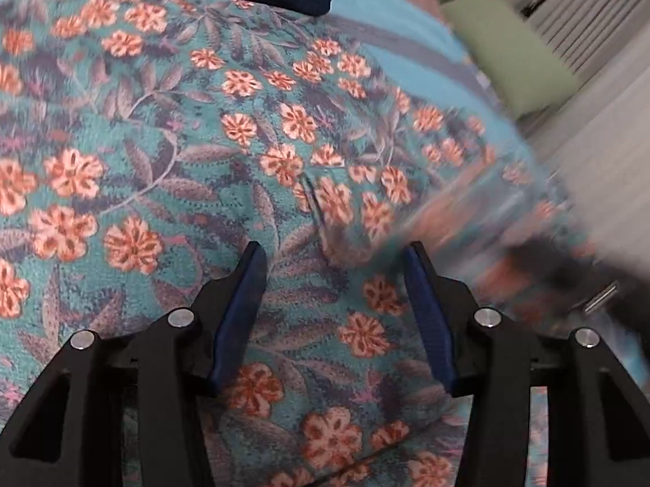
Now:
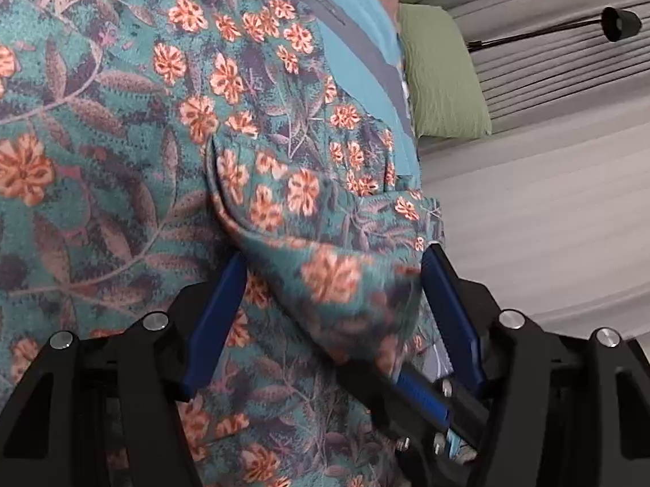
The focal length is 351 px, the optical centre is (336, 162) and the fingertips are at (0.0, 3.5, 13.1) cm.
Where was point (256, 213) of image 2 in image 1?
[370, 219]
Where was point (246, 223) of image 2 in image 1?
[361, 236]
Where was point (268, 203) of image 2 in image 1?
[376, 205]
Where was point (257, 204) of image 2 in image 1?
[368, 210]
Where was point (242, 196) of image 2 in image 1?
[351, 212]
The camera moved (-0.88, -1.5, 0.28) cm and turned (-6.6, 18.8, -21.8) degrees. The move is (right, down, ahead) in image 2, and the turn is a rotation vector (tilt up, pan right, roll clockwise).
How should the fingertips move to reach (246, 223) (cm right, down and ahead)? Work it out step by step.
Match in image 1: (361, 236)
Lens distortion: small
With the camera's turn undone = (361, 236) rotated by (6.6, -18.8, 21.8) degrees = (224, 179)
Shift in y = 179 − 223 = -44 px
Pixels from centre = 179 − 162 = 17 px
Depth = (focal length × move down − pixels from centre × move ahead) / shift = (351 × (-1.5) − 17 × 0.28) / (-44) = (-526.5 − 4.76) / (-44) = -531.26 / (-44) = 12.1 cm
Right of the camera = (x − centre x) × depth / focal length = (246 − 336) × 12.1 / 351 = -3.1 cm
Down from the camera = (y − centre y) × depth / focal length = (223 − 162) × 12.1 / 351 = 2.1 cm
From the fingertips = (right, down, depth) − fingertips = (-3.1, 2.1, 12.1) − (0.0, 3.5, 13.1) = (-3.1, -1.4, -1.0) cm
If I closed now, would that point be between the fingertips? maybe
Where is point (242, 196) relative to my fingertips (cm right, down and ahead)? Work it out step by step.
Match in image 1: (351, 212)
Lens distortion: small
With the camera's turn undone = (351, 212) rotated by (6.6, -18.8, 21.8) degrees = (223, 153)
Shift in y = 153 − 196 = -43 px
Pixels from centre = 153 − 162 = -9 px
Depth = (focal length × move down − pixels from centre × move ahead) / shift = (351 × (-1.5) − (-9) × 0.28) / (-43) = (-526.5 − (-2.52)) / (-43) = -523.98 / (-43) = 12.2 cm
Right of the camera = (x − centre x) × depth / focal length = (242 − 336) × 12.2 / 351 = -3.3 cm
Down from the camera = (y − centre y) × depth / focal length = (196 − 162) × 12.2 / 351 = 1.2 cm
From the fingertips = (right, down, depth) − fingertips = (-3.3, 1.2, 12.2) − (0.0, 3.5, 13.1) = (-3.3, -2.3, -0.9) cm
If I closed now, would that point be between the fingertips? no
